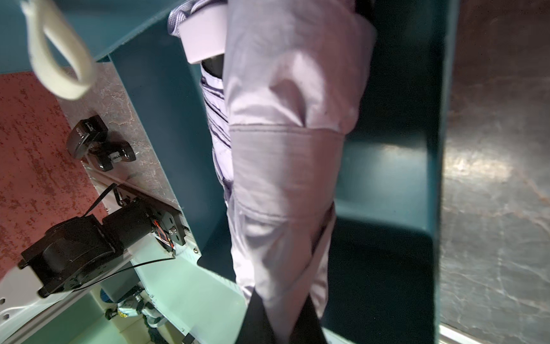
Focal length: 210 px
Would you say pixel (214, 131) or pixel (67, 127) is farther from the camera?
pixel (67, 127)
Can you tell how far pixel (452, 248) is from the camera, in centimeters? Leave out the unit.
13.7
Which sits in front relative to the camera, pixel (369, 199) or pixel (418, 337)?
pixel (418, 337)
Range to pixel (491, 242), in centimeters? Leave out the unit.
12.3
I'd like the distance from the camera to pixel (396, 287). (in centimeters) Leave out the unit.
14.0
